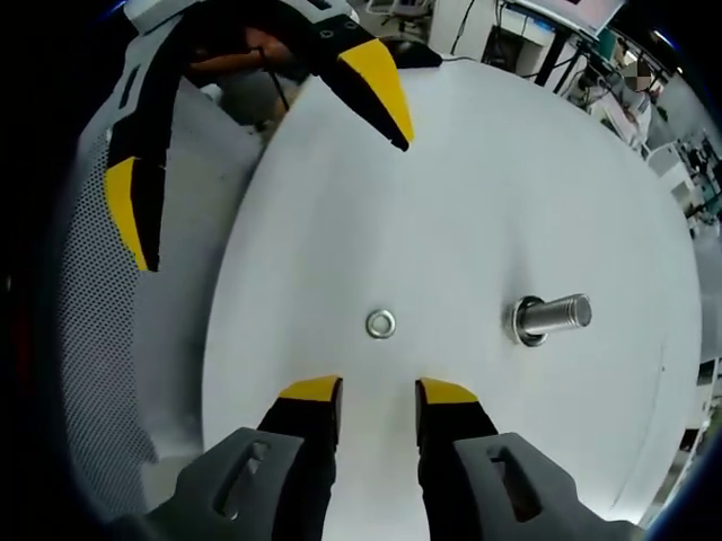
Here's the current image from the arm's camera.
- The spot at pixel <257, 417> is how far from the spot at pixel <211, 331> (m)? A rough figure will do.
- Roughly 0.07 m.
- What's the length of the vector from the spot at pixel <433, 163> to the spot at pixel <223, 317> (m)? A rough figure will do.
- ~0.21 m
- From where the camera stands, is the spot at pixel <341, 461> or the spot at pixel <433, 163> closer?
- The spot at pixel <341, 461> is nearer.
